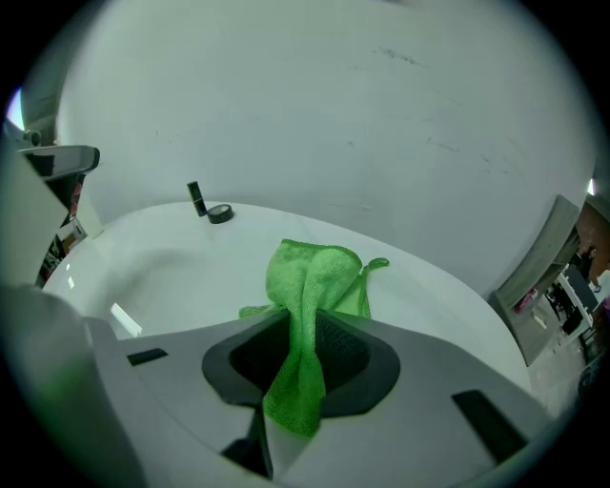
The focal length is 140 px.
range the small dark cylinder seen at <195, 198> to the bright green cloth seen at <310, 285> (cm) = 28.9
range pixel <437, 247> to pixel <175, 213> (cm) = 70.8
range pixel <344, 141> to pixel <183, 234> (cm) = 34.5
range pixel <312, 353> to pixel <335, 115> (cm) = 33.3
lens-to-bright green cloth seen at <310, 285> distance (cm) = 11.8
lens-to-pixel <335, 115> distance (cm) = 20.4
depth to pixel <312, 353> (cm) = 9.7
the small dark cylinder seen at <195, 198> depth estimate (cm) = 24.5
